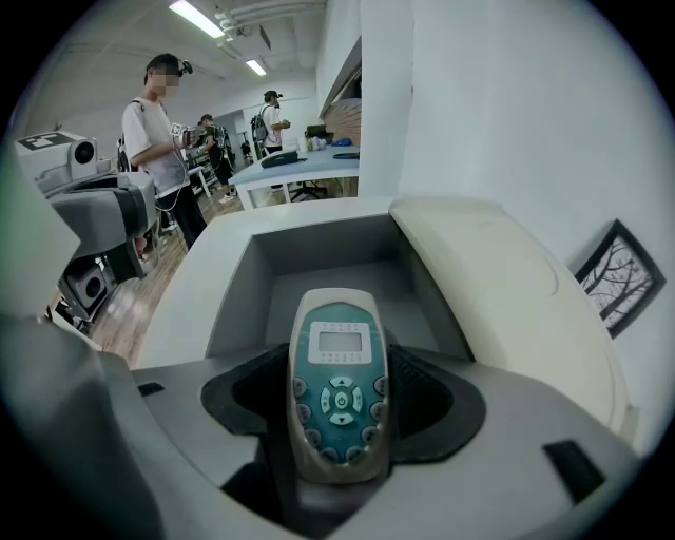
Give me the depth of the oval grey-and-teal remote control near x=340, y=347. (Unit: centimetres) 8.0 centimeters
Give me the depth of the dark grey rectangular container near x=239, y=302. (Unit: centimetres) 9.9 centimeters
Give me the depth of the spot at pixel x=250, y=342. (Unit: centimetres) 10.2 centimeters
Give me the depth of the spot at pixel x=370, y=222. (Unit: centimetres) 12.8 centimeters
Give me the depth of the spot at pixel x=345, y=363. (Unit: centimetres) 7.6 centimeters
Give me the depth of the spot at pixel x=227, y=316. (Unit: centimetres) 8.4 centimeters
The spot at pixel x=296, y=212 is less than 60 centimeters from camera, true? Yes
Is the spot at pixel x=287, y=310 set back farther from the camera than the spot at pixel x=316, y=133? No
